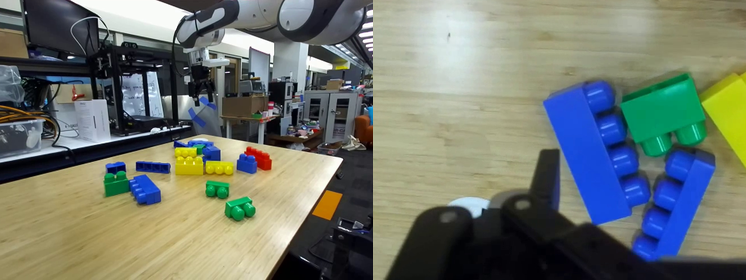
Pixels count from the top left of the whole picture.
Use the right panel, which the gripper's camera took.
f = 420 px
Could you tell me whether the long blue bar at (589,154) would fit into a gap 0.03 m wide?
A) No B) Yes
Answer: A
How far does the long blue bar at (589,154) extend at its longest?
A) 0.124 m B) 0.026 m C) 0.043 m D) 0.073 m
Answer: A
